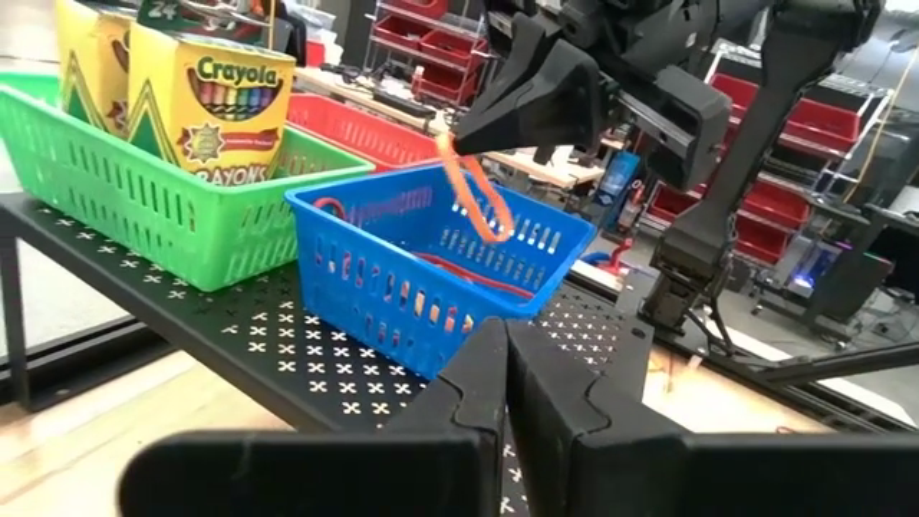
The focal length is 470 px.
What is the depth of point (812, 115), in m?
3.491
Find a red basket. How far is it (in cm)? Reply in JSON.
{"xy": [365, 135], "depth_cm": 39.0}
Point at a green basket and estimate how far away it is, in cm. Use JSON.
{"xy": [211, 230], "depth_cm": 18.4}
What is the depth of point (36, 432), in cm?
26.9
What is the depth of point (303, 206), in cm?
18.4
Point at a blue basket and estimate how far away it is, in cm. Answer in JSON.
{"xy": [378, 292], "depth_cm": 18.7}
